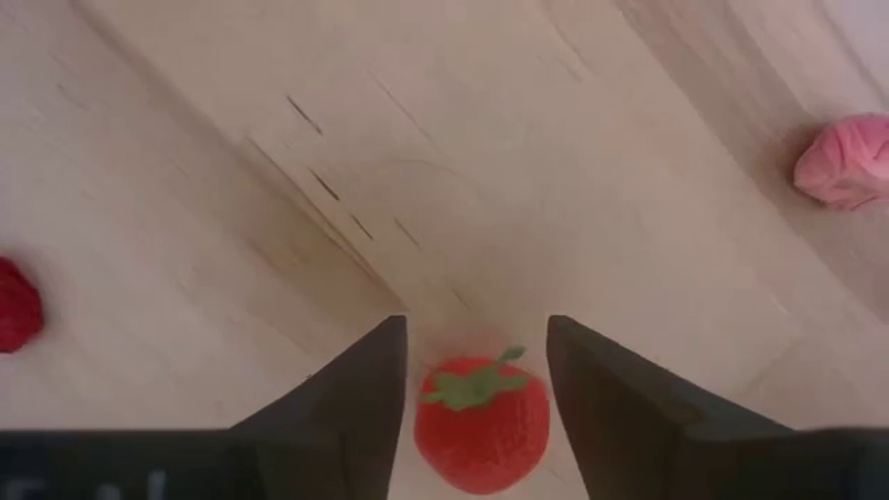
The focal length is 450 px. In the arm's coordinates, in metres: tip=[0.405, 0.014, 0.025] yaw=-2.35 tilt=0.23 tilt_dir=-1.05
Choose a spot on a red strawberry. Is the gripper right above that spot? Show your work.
Red strawberry: pixel (484, 415)
Where the gripper would land: (465, 293)
Gap right in the image ≈ 0.000 m
Gap up in the image ≈ -0.023 m
Image right, in the arm's axes = (cos(yaw), sin(yaw)) = (cos(-2.35), sin(-2.35)) = (-0.703, -0.711)
Image up, in the arm's axes = (-sin(yaw), cos(yaw)) = (0.711, -0.703)
Move = gap right × image right + gap up × image up = 0.000 × (-0.703, -0.711) + (-0.023) × (0.711, -0.703) = (-0.016, 0.016) m
New position = tip + move = (0.405, 0.014) + (-0.016, 0.016) = (0.389, 0.030) m
Length of the move = √((-0.016)² + 0.016²) = 0.023 m
Lined up (within 0.02 m)? 0.023 ≥ 0.02, so no
